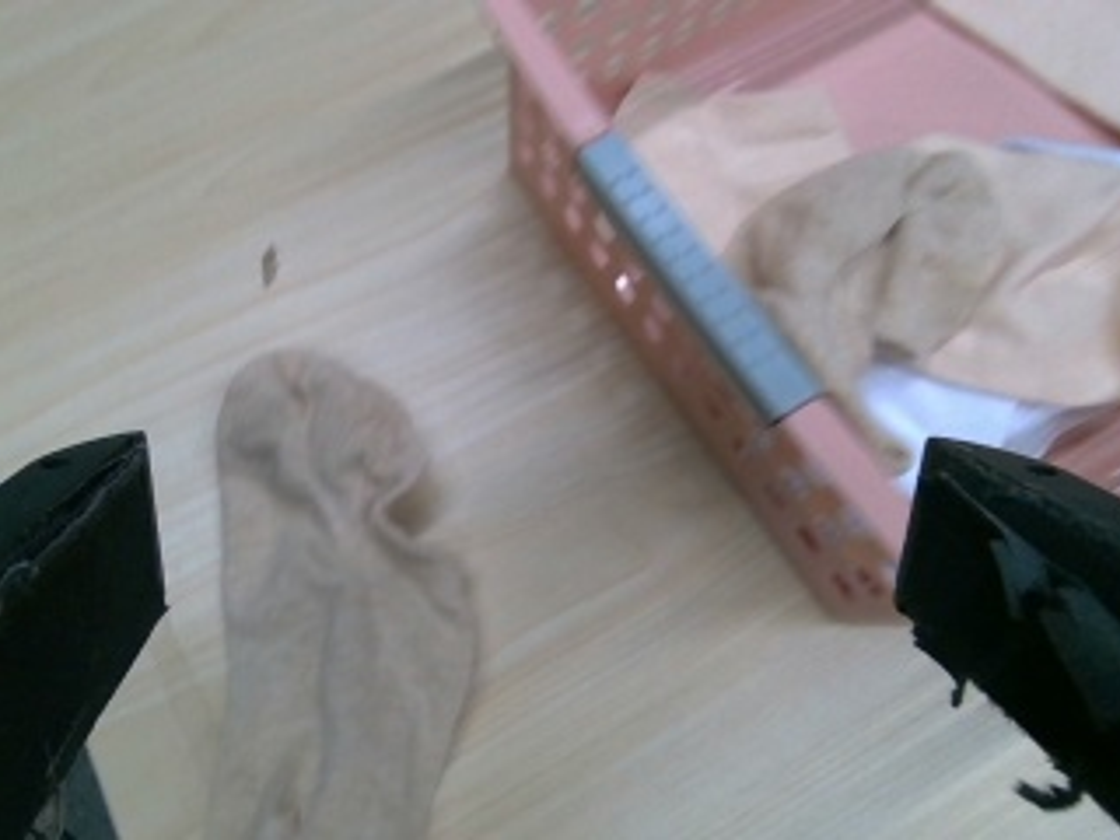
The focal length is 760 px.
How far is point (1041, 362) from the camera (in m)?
0.22
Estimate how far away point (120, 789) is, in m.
0.22
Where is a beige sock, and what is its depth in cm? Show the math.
Pixel: (351, 638)
Edge pixels: (224, 595), (466, 601)
Span in pixels = sqrt((466 - 224)^2 + (601 - 595)^2) = 242 px
Physical span: about 7.4 cm
Depth = focal length * physical span / span in pixels = 760 * 7.4 / 242 = 23.2 cm
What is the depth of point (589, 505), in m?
0.24
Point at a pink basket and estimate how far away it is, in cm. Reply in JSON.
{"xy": [915, 82], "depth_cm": 28.2}
